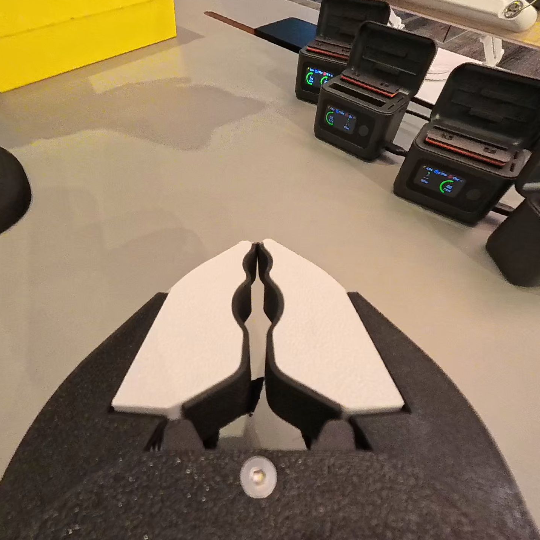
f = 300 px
**From this vantage point, how far off is point (4, 371) in inches?**
The depth is 6.7 inches.

**From this vantage point, how far off is point (29, 396) in inches?**
The depth is 6.5 inches.

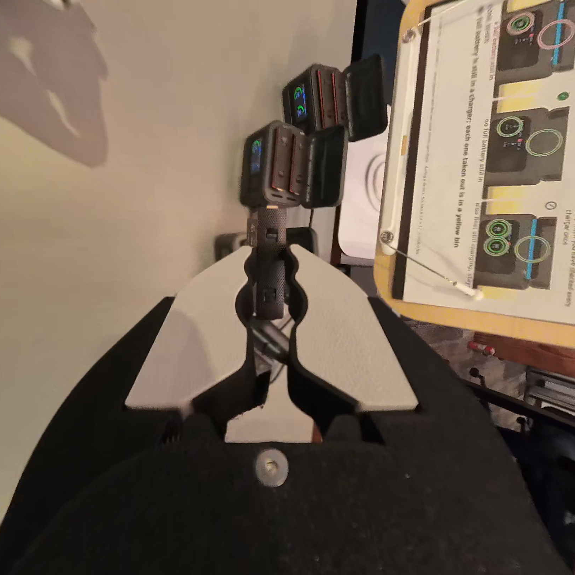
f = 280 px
**From this vantage point, how far off is point (220, 170) in inches?**
The depth is 10.9 inches.

**From this vantage point, how far off is point (127, 280) in inches?**
The depth is 9.5 inches.

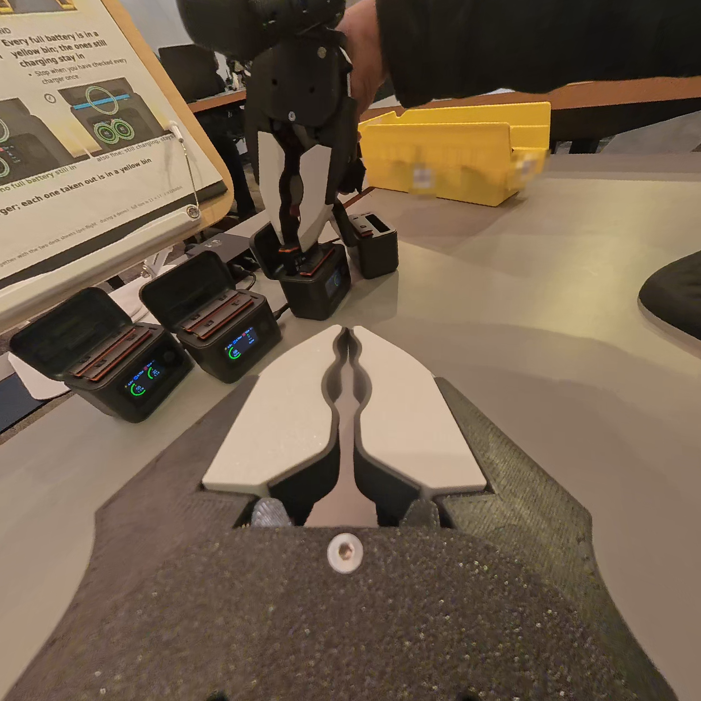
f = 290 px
**From this vantage point, how far off is the yellow bin located at (455, 152) in inches?**
The depth is 16.5 inches.

**From this vantage point, how far off is the small black charger located at (375, 246) in inches?**
The depth is 12.8 inches.

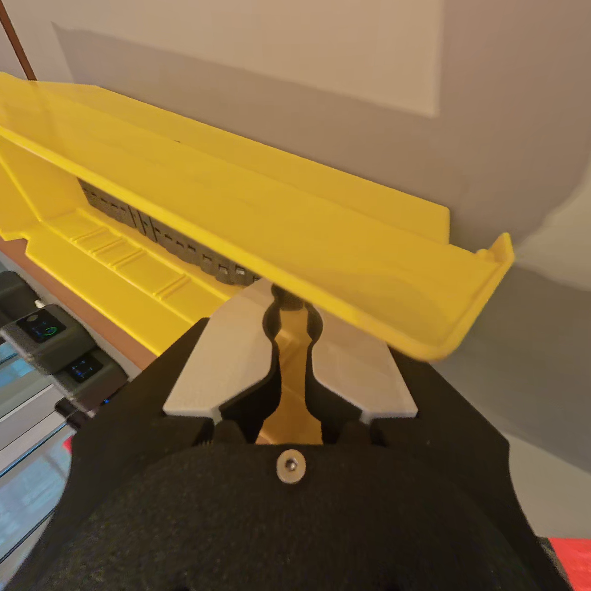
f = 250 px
**From this vantage point, how far off is point (328, 188) in inches?**
The depth is 4.2 inches.

**From this vantage point, how far off is the yellow bin located at (287, 223) in inches?**
The depth is 3.0 inches.

